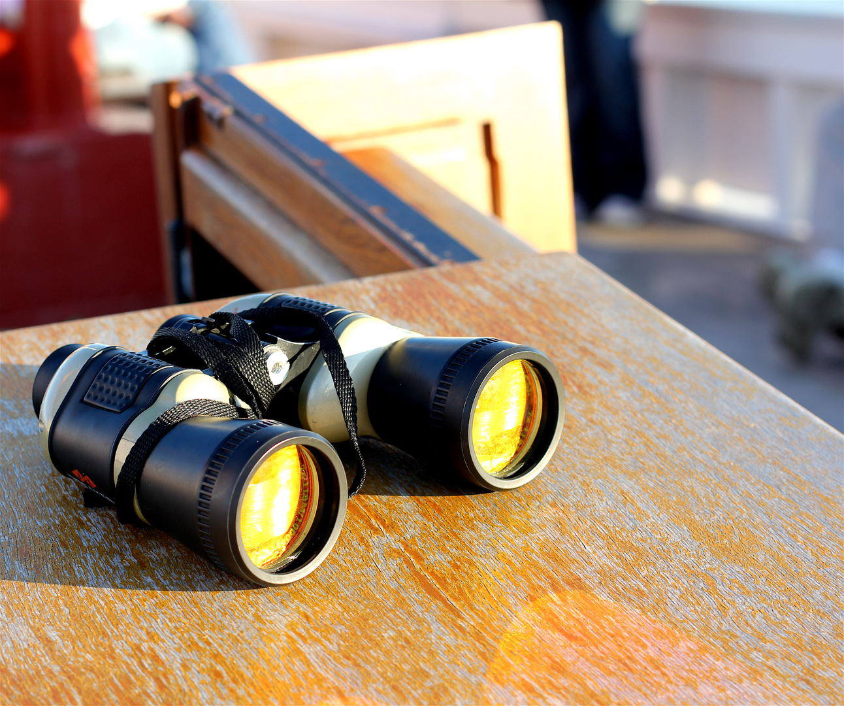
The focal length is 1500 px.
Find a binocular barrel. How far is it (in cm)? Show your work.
Pixel: (432, 394)
Edges: (223, 310), (557, 435)
Span in the image = √((557 - 223)² + (435 - 310)²) = 357 px
True span ≈ 14.6 cm
Depth = focal length · true span / span in the image = 1500 · 14.6 / 357 = 61.3 cm
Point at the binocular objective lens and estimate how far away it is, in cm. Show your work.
Pixel: (279, 506)
Edges: (260, 567), (298, 446)
Span in the image = √((298 - 260)² + (567 - 446)²) = 127 px
True span ≈ 4.7 cm
Depth = focal length · true span / span in the image = 1500 · 4.7 / 127 = 55.5 cm
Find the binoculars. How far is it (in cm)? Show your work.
Pixel: (303, 411)
Edges: (41, 440), (560, 403)
Span in the image = √((560 - 41)² + (440 - 403)²) = 520 px
True span ≈ 20.5 cm
Depth = focal length · true span / span in the image = 1500 · 20.5 / 520 = 59.1 cm
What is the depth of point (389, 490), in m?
0.621
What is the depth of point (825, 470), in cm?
63.3
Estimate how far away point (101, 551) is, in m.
0.581
